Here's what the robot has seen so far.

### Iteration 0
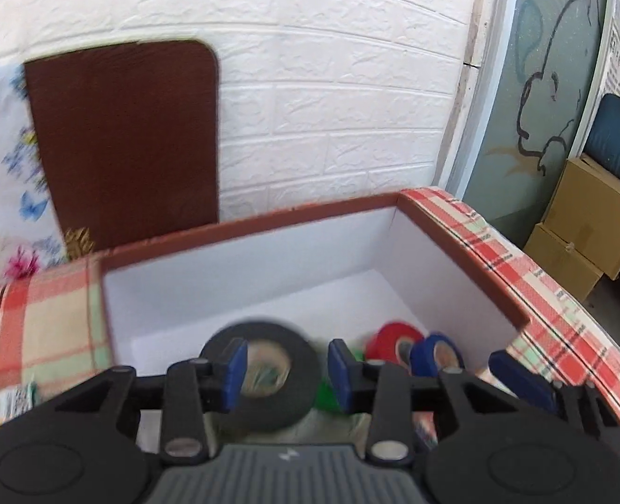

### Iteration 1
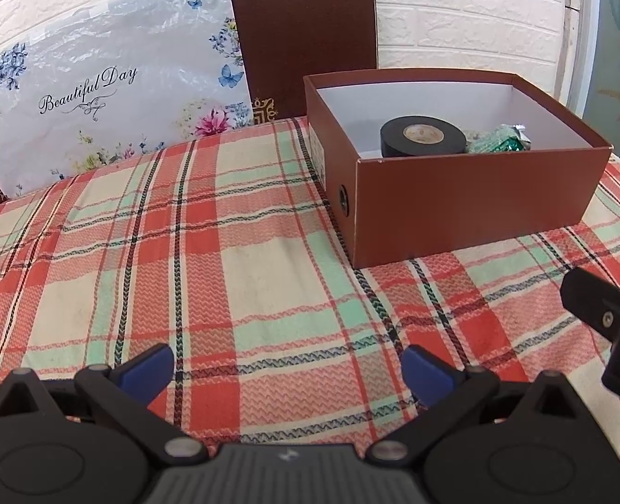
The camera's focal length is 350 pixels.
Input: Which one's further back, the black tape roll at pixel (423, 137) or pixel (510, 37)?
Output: Pixel (510, 37).
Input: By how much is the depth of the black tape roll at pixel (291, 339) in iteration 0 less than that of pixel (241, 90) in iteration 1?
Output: 251 mm.
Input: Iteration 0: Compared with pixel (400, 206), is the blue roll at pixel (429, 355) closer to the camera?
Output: Yes.
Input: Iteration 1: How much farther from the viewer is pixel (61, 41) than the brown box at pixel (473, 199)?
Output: About 87 mm.
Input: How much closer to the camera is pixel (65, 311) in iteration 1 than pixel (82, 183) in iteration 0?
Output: 55 mm.
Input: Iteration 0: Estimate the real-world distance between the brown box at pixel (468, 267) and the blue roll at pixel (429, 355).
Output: About 84 mm.
